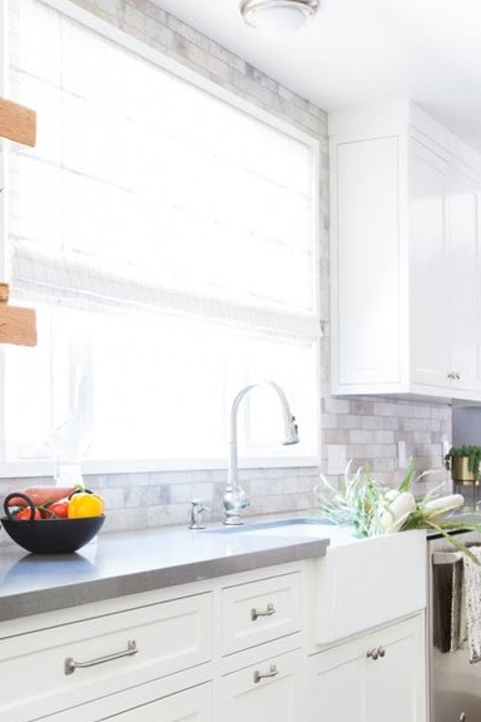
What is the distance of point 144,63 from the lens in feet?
10.7

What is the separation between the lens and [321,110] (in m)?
4.33

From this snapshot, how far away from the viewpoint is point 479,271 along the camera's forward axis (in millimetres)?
4904

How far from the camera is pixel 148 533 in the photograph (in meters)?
2.89

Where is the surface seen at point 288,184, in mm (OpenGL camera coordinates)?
(184, 674, -4072)

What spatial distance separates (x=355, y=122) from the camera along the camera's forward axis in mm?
4311

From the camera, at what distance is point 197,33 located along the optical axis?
3.52 metres

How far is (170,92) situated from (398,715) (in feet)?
6.70

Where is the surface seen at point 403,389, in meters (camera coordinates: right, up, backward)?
(0.64, -0.11, -4.13)

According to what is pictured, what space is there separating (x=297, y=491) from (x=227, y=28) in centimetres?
167

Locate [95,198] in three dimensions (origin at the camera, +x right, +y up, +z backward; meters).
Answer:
(-0.41, 0.46, -3.00)

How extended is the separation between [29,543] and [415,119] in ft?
8.81

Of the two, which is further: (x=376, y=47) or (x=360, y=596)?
(x=376, y=47)

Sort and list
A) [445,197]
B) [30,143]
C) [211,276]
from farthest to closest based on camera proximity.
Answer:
[445,197] > [211,276] > [30,143]

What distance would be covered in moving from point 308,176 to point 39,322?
5.68ft

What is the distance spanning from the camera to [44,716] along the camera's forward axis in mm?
1687

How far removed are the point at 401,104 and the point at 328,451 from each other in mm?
1398

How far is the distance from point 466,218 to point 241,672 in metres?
3.01

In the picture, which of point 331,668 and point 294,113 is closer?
point 331,668

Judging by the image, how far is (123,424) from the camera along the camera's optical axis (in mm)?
3134

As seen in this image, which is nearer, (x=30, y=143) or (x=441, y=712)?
(x=30, y=143)

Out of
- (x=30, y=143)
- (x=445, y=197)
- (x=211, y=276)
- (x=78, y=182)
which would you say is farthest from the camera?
(x=445, y=197)

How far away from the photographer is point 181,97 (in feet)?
11.3
